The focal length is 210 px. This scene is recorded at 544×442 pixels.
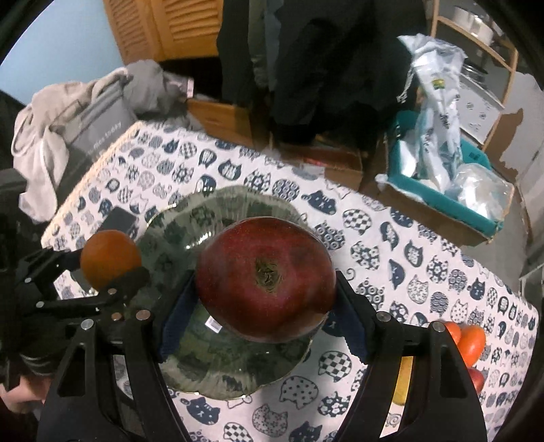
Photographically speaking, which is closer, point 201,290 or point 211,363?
point 201,290

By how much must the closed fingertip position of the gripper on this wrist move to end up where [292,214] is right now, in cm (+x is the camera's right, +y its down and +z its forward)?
(3.6, -4.3, 13.0)

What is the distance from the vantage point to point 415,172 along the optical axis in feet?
1.21

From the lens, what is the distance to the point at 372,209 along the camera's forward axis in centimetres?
25.2

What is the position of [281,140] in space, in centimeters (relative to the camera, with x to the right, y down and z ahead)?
(6.8, -29.0, 72.4)

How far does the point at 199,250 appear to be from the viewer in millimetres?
276

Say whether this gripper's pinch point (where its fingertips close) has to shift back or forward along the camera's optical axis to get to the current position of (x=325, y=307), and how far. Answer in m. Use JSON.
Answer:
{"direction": "back", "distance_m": 0.044}

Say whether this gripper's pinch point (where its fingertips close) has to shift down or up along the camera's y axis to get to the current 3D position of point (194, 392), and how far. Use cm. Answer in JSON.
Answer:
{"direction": "down", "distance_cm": 12.1}

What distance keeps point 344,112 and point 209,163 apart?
0.37 m

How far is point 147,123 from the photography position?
1.361ft

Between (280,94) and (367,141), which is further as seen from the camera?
(367,141)

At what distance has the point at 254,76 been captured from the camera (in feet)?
1.43

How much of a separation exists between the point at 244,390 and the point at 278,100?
1.702 feet

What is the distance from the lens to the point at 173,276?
260 millimetres

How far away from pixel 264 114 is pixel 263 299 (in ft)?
2.50

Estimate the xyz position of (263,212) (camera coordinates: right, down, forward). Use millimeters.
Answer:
(0, -10, 282)

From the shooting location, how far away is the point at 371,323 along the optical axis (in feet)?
0.22

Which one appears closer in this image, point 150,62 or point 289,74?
point 289,74

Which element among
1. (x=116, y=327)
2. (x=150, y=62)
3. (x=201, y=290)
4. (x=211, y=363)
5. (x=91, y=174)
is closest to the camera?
(x=116, y=327)

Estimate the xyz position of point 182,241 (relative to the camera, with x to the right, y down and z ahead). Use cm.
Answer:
(-11.6, 3.0, 28.5)

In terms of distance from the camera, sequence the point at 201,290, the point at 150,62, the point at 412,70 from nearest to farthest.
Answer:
the point at 201,290 → the point at 412,70 → the point at 150,62

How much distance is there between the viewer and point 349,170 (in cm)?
57.8

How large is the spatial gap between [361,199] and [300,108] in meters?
0.28

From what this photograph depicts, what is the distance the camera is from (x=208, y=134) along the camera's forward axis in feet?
2.80

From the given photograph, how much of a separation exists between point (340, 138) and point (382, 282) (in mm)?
607

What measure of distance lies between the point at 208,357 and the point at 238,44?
609 millimetres

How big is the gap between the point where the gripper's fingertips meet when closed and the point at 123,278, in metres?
0.11
